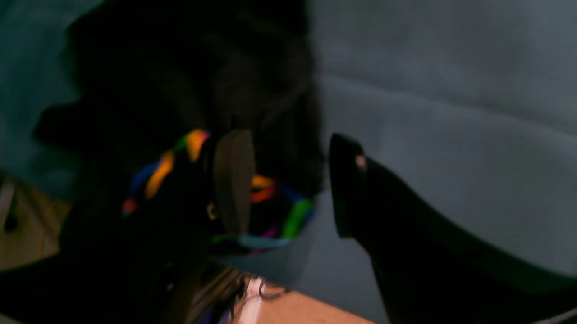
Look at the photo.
[INFO] the point at column 519, row 158 camera distance: 17.6 cm
[INFO] Distance (the teal table cloth @ column 451, row 90, the point at column 27, row 50): 42.9 cm
[INFO] range to the teal table cloth @ column 451, row 90: 18.6 cm
[INFO] the point at column 27, row 50 observed depth: 27.0 cm
[INFO] estimated depth of the point at column 350, row 81: 20.1 cm
[INFO] the point at column 404, row 175 camera range: 18.7 cm
